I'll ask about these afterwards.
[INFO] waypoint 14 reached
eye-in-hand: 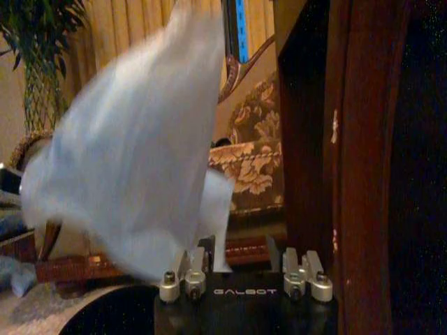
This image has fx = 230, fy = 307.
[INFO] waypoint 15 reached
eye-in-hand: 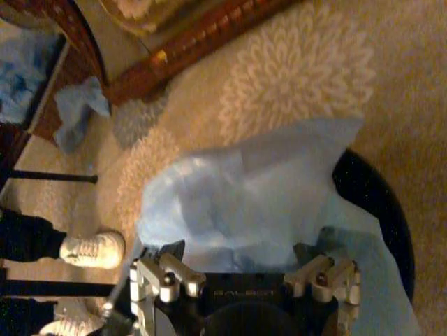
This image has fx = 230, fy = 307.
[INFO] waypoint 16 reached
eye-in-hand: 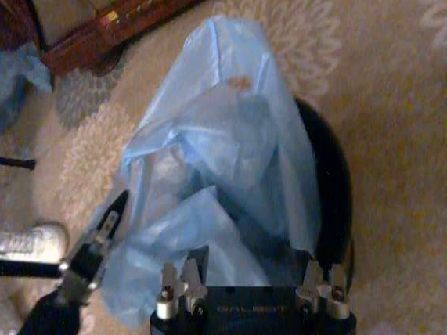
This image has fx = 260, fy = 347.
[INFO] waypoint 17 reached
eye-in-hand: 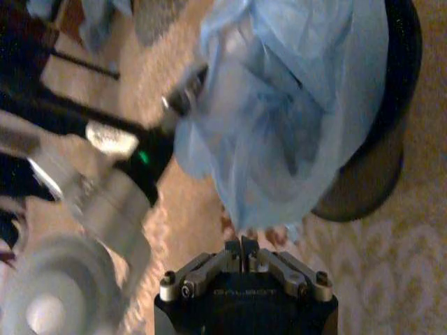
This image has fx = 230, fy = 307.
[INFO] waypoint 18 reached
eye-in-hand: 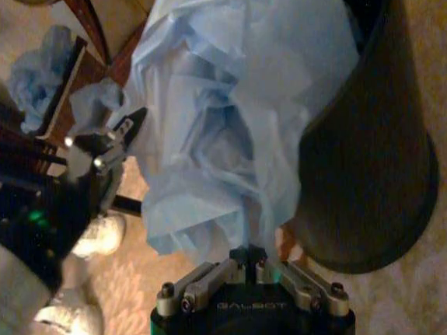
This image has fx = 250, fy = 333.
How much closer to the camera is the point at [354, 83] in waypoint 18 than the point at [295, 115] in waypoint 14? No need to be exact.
0.4 m
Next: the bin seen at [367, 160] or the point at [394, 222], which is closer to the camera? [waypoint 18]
The bin seen at [367, 160]
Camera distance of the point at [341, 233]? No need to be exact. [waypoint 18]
0.3 m
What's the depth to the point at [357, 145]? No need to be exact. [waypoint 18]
0.2 m
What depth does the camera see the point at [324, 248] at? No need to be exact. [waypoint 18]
0.3 m
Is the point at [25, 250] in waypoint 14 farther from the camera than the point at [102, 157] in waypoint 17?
Yes
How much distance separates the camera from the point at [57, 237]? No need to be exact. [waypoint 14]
1.1 m
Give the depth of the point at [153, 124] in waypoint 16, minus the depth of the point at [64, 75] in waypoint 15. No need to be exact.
-0.9 m
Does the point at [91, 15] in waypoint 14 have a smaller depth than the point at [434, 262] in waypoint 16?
No
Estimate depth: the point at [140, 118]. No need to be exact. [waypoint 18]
0.3 m
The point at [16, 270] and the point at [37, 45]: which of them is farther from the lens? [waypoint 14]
The point at [37, 45]
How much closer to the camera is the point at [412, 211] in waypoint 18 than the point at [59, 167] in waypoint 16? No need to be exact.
0.6 m
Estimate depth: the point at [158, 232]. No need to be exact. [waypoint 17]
0.7 m
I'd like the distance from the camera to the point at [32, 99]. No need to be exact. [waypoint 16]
1.1 m
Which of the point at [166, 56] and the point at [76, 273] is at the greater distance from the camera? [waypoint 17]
The point at [166, 56]
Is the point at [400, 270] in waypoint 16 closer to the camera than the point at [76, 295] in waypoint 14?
Yes
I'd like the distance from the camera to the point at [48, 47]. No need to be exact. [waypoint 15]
1.1 m
